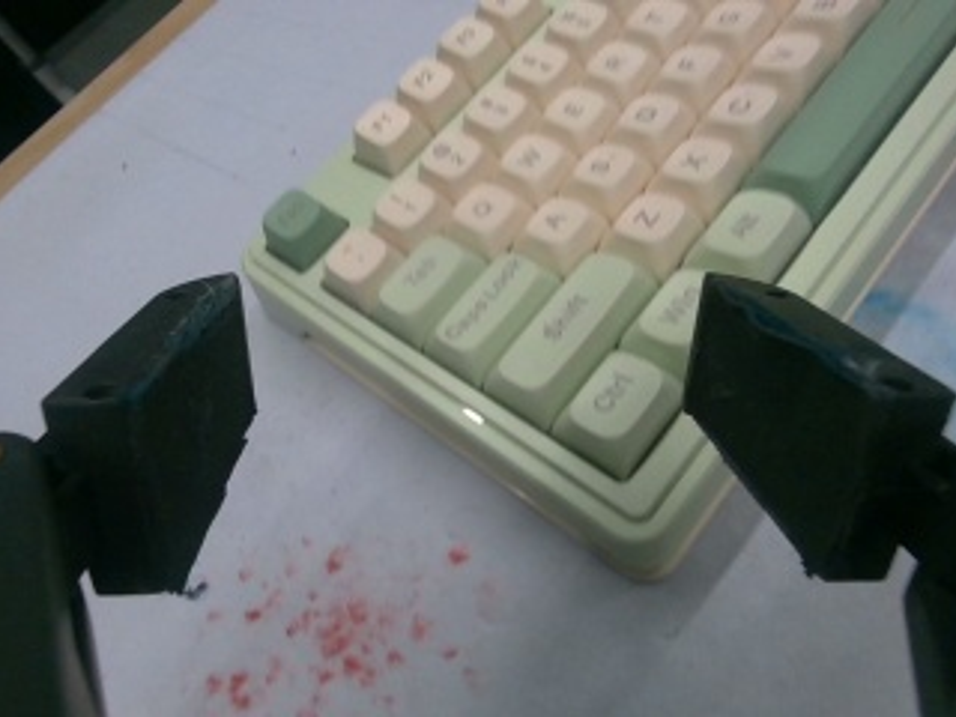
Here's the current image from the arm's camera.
If the camera had to face the green space bar at pixel (808, 168) squarely, which way would it rotate, left or right?
right
If a spotlight sweeping sideways lit the green space bar at pixel (808, 168) first and then the Ctrl key at pixel (622, 410), which way was it moving, left or right?
left
Working up from the photo's lower edge, would the green space bar at pixel (808, 168) be met sooner than the Ctrl key at pixel (622, 410)?
no
